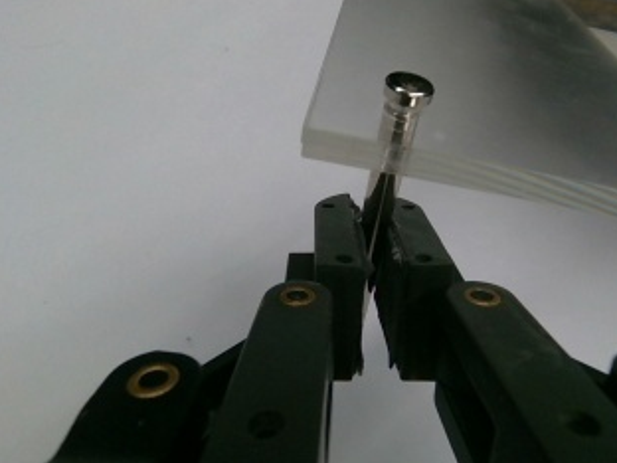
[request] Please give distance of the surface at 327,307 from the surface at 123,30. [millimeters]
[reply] My estimate is 187 mm.
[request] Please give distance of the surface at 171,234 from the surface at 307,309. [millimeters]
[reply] My estimate is 88 mm.
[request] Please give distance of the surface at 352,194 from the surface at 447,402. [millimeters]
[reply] My estimate is 96 mm.
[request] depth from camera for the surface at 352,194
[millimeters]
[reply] Somewhere near 159 mm.
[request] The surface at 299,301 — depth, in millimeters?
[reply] The surface at 299,301 sits about 73 mm away.
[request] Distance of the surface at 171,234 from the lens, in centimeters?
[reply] Estimated at 14.6 cm.
